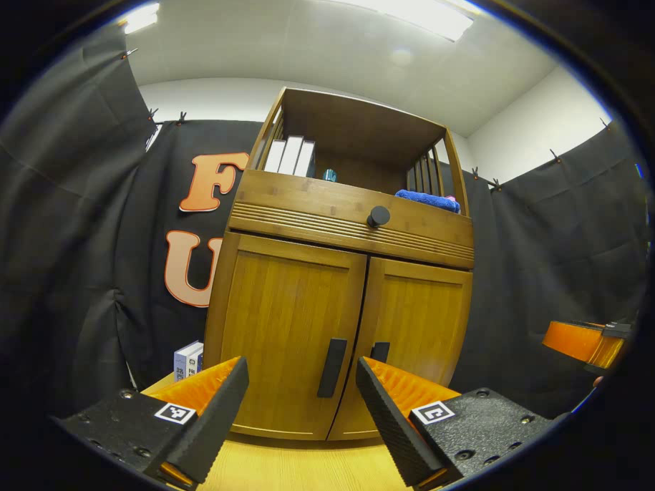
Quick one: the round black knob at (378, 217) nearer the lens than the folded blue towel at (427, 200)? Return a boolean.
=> True
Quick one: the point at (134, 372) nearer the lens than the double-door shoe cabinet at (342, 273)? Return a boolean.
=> False
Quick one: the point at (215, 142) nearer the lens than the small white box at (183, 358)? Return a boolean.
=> False
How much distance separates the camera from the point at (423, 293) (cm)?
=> 45
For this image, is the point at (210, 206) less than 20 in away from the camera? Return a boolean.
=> False
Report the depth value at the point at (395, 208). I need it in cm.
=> 47
